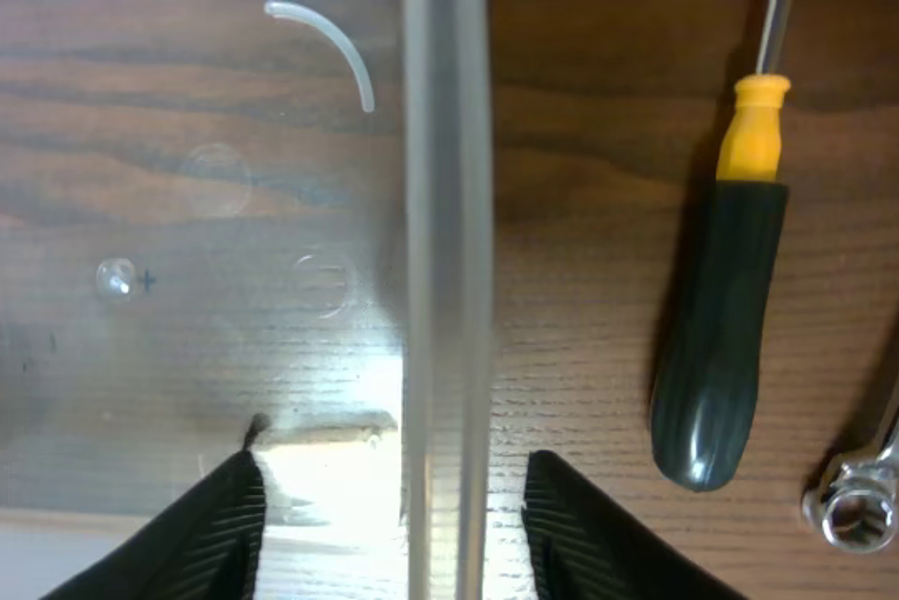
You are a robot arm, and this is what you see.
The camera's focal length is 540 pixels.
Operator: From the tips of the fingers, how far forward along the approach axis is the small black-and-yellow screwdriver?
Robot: About 3.5 cm, forward only.
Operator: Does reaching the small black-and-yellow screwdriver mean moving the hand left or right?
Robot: Confirmed: right.
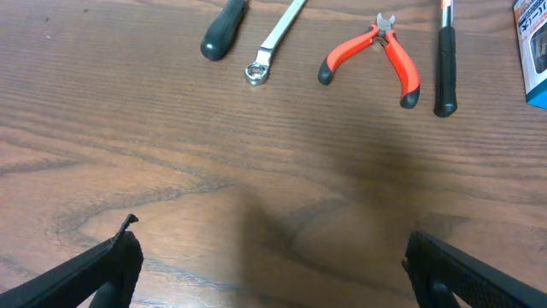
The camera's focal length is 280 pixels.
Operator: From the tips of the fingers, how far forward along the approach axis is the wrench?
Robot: About 17.1 cm, forward only.
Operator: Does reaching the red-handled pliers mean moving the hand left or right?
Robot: Confirmed: right.
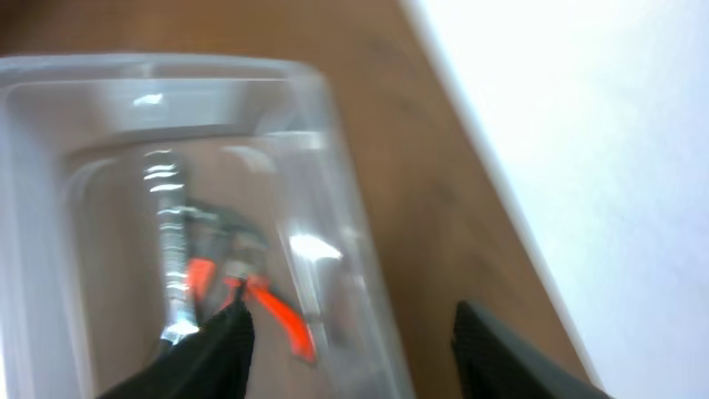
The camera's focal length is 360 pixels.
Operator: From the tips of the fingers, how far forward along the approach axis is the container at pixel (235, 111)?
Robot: About 21.2 cm, forward only.
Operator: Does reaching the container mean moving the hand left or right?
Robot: Confirmed: left.
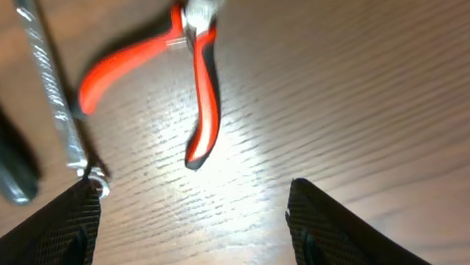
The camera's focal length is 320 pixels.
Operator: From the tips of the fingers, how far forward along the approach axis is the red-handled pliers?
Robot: About 8.9 cm, forward only.
